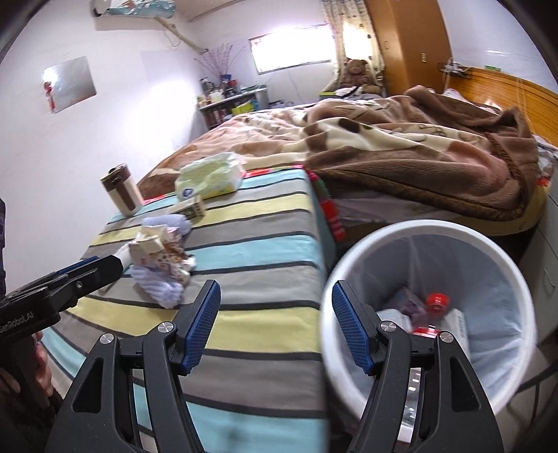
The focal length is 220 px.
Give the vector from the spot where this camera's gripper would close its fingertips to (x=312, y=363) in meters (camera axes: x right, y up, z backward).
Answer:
(0.029, -0.069, -0.016)

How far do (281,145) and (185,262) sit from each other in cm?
58.5

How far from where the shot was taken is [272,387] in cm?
13.6

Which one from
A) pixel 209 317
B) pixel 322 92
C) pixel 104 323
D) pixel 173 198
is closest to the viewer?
pixel 209 317

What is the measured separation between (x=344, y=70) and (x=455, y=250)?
247.1 cm

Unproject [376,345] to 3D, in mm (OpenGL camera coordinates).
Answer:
(38, -43, -66)

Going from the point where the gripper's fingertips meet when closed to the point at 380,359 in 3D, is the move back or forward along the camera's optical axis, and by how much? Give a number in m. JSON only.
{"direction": "back", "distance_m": 0.069}

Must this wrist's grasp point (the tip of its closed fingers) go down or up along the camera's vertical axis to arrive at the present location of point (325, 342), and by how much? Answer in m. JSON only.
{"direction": "down", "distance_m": 0.051}

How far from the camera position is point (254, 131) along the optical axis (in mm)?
989

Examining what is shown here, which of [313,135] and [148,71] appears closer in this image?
[313,135]

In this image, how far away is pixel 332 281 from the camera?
19.5 centimetres

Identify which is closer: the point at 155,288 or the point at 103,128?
the point at 155,288

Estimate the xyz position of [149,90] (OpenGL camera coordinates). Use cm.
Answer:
(-111.2, 125.4, -136.2)

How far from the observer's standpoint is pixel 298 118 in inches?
38.15

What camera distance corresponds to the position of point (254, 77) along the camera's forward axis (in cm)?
215.6

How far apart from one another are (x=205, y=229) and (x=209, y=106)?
2.31 meters

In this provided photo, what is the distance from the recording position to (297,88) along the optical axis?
2.18 metres

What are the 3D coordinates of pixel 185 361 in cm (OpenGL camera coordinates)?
(-3.2, -4.7, -6.1)

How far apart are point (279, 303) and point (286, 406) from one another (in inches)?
3.92

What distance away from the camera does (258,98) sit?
2050mm

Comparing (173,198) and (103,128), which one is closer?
(173,198)

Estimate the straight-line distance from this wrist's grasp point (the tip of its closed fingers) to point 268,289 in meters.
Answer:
0.09

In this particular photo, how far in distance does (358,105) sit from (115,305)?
978mm

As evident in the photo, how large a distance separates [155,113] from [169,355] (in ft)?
6.79

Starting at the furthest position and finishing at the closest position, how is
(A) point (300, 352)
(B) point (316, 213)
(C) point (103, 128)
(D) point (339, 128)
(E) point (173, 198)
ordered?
(C) point (103, 128), (D) point (339, 128), (E) point (173, 198), (B) point (316, 213), (A) point (300, 352)

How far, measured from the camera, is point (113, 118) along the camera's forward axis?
1.08 meters

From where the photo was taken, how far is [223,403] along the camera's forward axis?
0.13m
